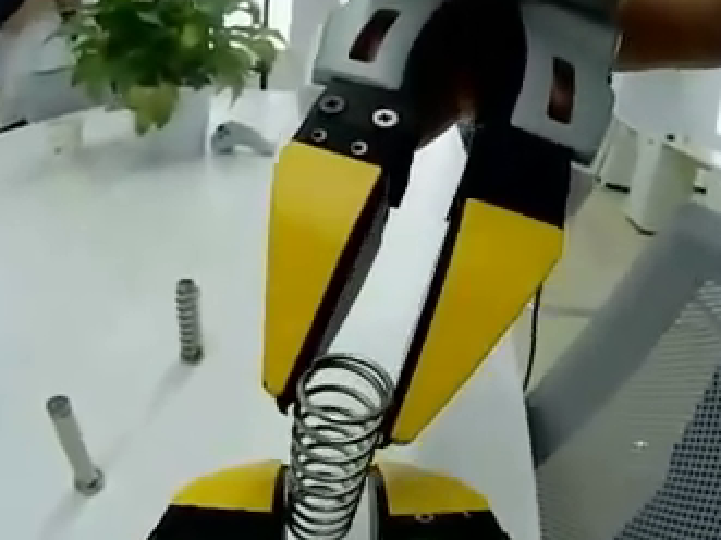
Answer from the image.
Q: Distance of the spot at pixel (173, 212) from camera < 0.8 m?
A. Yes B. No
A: A
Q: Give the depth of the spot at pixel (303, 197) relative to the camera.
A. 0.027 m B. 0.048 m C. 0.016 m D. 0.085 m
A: D
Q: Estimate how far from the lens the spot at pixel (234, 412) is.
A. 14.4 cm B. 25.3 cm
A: B
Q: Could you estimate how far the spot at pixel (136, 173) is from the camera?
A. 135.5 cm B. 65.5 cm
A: B
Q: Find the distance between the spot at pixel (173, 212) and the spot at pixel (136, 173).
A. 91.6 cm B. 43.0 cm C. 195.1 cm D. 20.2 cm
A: D
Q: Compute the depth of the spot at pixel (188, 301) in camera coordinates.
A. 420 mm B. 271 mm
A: B
